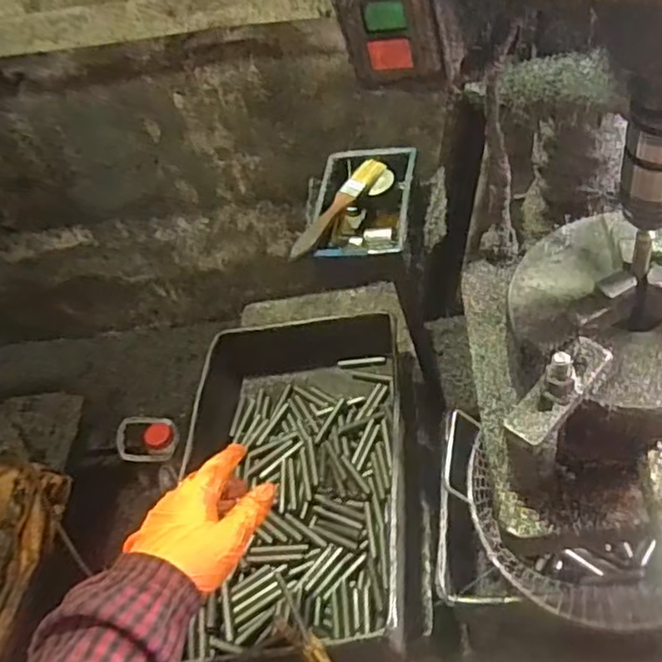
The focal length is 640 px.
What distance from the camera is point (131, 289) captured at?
1955 mm

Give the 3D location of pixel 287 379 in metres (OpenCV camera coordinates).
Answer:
(-0.061, 0.075, 1.079)

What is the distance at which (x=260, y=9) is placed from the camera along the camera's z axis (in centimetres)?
119.7

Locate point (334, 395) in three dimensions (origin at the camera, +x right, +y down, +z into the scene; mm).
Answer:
(14, 100, 1051)

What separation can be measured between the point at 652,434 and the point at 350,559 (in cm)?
51.0

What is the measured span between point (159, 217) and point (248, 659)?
1.248 meters

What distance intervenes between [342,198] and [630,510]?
1.302 ft

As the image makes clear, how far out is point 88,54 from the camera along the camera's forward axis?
137.7 cm

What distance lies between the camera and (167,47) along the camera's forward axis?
134.0 cm

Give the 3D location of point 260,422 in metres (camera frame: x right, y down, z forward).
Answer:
(-0.098, 0.136, 1.024)

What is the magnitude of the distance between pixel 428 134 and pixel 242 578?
95.5 cm

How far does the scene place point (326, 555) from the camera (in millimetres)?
862

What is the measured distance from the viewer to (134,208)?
1.719 m

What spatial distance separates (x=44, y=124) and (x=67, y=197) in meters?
0.219

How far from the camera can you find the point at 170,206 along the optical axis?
1.710 m

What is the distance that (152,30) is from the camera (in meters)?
1.259

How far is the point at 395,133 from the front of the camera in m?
1.442

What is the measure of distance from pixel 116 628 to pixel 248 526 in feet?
0.400
